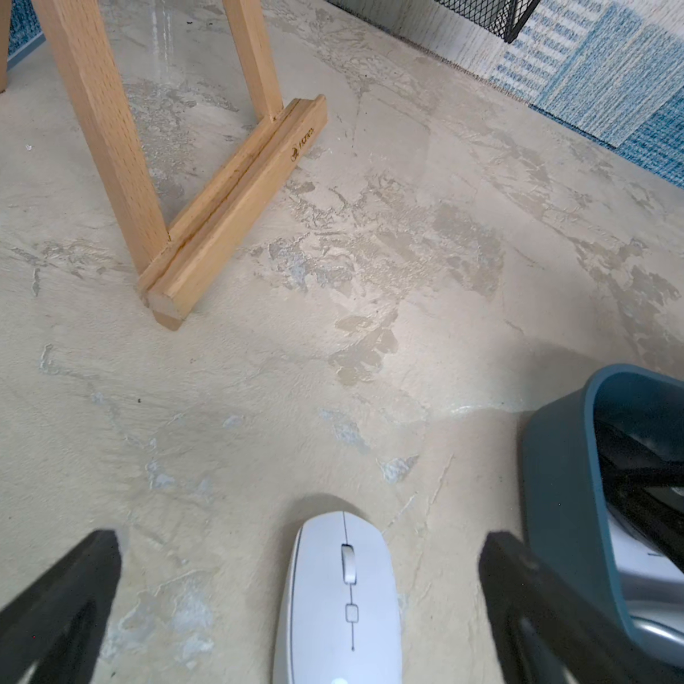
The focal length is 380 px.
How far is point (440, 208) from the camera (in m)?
0.346
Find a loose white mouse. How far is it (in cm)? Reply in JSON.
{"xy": [338, 592], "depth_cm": 17.9}
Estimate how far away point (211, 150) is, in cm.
30.2
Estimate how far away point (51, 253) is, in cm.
23.6
